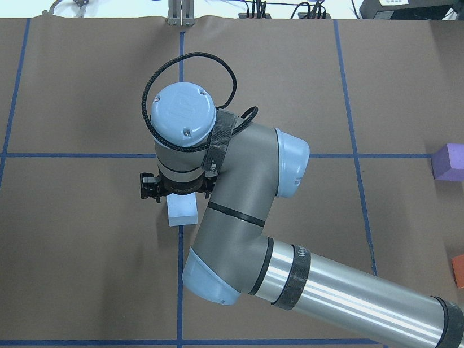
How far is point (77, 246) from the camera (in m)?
0.823
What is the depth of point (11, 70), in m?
0.974
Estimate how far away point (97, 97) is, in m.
0.949
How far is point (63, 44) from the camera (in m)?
1.008
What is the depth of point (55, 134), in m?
0.920
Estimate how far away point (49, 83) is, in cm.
96.4
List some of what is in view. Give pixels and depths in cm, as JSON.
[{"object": "aluminium frame post", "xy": [180, 12], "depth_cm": 99.2}, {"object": "purple foam block", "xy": [455, 162], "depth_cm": 83.4}]
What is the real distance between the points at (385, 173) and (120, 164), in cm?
59.8
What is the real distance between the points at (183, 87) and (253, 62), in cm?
60.0
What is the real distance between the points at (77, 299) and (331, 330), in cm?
50.2
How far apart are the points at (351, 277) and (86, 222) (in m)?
0.563
